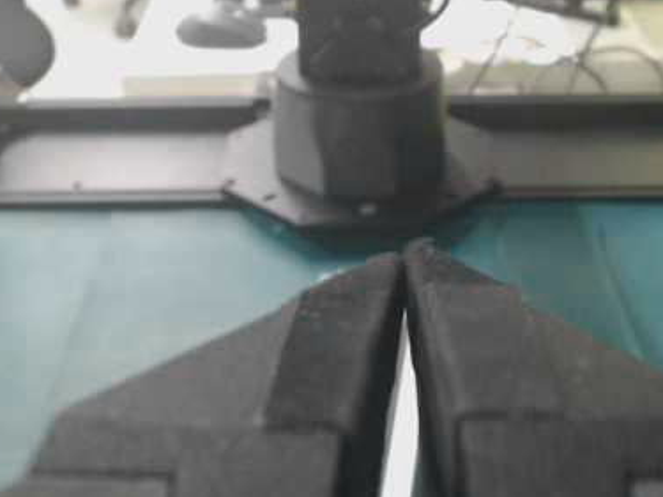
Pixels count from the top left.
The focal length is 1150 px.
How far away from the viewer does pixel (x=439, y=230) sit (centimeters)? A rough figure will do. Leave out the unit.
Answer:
78
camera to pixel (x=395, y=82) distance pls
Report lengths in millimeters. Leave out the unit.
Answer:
733
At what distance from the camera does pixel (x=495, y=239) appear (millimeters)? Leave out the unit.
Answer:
774
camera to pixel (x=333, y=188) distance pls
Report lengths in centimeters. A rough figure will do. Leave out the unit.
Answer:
77
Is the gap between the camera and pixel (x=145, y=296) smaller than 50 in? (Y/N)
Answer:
Y
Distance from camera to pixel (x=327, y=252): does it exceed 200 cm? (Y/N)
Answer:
N
